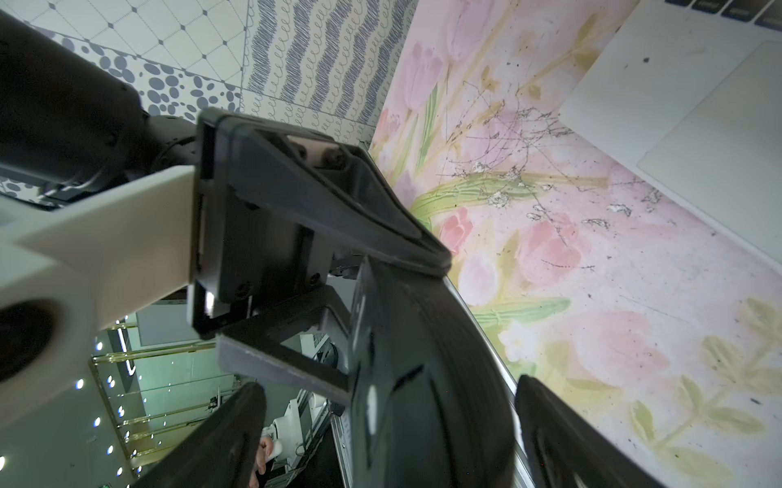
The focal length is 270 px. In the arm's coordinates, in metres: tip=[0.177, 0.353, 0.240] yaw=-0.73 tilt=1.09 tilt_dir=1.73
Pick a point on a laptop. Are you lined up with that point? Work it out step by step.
Laptop: at (674, 102)
Going straight down, the gripper lands at: (626, 329)
Offset right in the picture: about 0.045 m
Offset up in the picture: about 0.155 m
Picture right, in the arm's axes = (cos(yaw), sin(yaw)) = (cos(-0.73), sin(-0.73)) = (0.745, -0.667)
Picture up, in the arm's axes = (-sin(yaw), cos(yaw)) = (0.667, 0.745)
Move = offset right * picture right + offset up * picture up = 0.045 * (0.745, -0.667) + 0.155 * (0.667, 0.745) = (0.137, 0.085) m
Goal = tip + move = (0.177, 0.353) + (0.137, 0.085) = (0.314, 0.438) m
Length of the move = sqrt(0.137^2 + 0.085^2) = 0.161 m
Lined up (within 0.02 m)? 0.161 >= 0.02, so no
